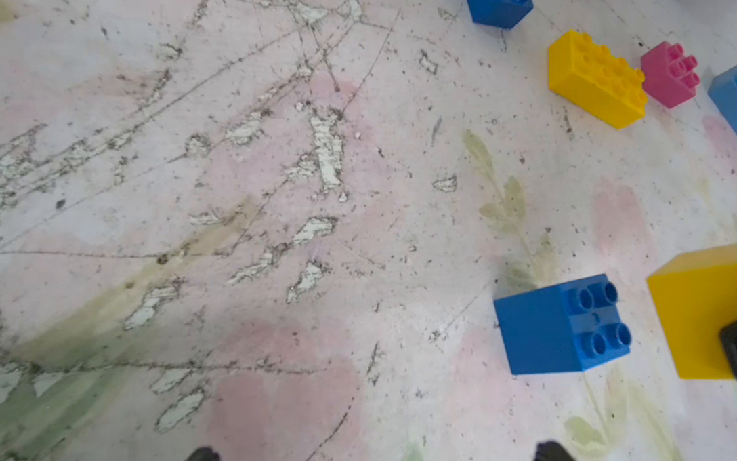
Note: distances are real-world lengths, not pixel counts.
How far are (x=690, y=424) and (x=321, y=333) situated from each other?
0.722 feet

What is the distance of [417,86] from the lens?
22.7 centimetres

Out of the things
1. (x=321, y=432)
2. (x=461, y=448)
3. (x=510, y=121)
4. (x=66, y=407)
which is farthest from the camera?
(x=510, y=121)

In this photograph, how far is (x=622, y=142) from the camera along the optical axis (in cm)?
29.6

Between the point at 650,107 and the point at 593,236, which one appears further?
the point at 650,107

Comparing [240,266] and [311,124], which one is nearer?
[240,266]

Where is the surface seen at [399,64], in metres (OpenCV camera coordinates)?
(0.016, -0.078, 0.225)

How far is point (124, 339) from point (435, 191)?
0.448 ft

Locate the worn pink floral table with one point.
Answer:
(88,255)

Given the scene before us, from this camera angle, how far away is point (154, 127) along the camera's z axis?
0.537 feet

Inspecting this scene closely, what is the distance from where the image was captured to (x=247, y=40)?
19.0 centimetres

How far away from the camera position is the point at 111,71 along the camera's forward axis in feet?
0.53

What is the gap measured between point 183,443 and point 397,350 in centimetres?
8.1

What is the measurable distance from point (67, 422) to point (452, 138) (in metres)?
0.18

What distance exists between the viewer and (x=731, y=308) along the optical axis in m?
0.13

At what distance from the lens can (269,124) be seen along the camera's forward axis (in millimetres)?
184

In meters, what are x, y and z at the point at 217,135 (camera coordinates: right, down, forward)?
(-0.057, -0.034, 0.173)

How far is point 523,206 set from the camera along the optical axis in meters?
0.24
